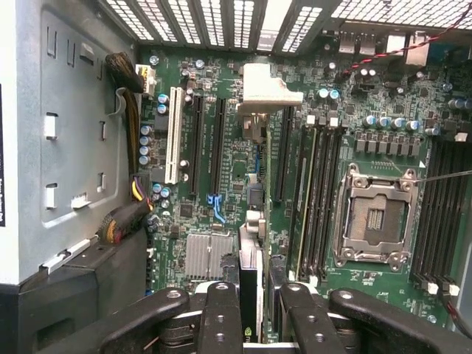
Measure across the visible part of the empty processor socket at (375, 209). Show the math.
Actual size ≈ 8.3 cm
Opposite edges: (371, 261), (379, 176)
Size in the image = √((379 - 371)² + (261 - 176)²) = 85 px
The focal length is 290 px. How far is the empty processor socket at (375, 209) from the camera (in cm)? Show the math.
Distance = focal length · actual size / size in the image = 290 · 8.3 / 85 = 28.3 cm
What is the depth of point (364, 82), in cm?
26.4
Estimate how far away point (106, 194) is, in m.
0.23
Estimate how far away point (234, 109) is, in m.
0.27
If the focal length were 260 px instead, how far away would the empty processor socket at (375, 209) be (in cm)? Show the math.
Distance = focal length · actual size / size in the image = 260 · 8.3 / 85 = 25.4 cm
